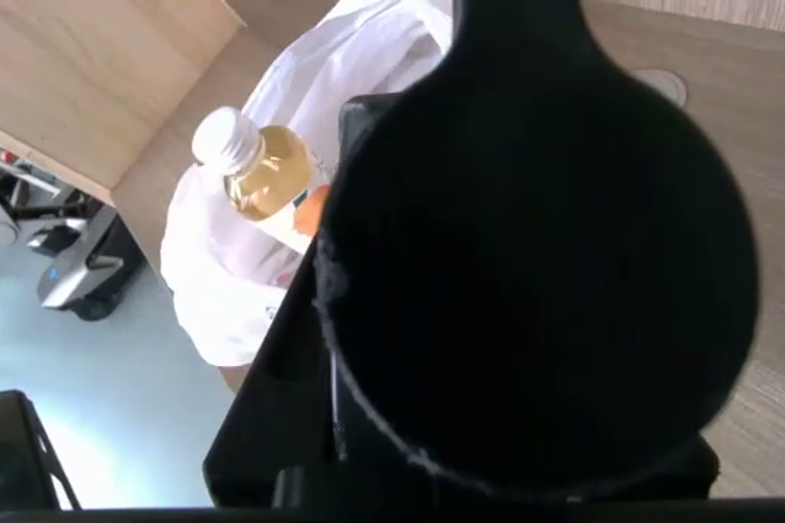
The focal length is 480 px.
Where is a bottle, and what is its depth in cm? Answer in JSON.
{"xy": [269, 169], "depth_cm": 31.8}
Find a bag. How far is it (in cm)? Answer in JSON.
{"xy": [375, 44], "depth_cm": 43.8}
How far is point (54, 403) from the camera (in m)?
1.67
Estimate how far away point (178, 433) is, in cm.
135.4
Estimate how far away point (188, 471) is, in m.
1.28
